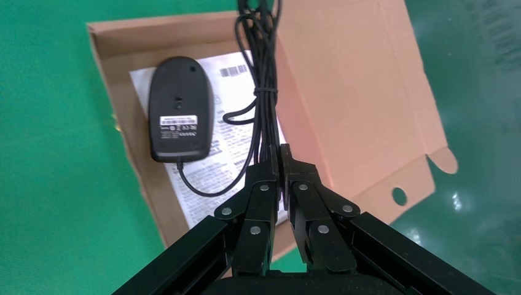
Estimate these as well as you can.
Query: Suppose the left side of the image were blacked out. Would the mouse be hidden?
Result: yes
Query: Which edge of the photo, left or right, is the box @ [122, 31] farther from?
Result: right
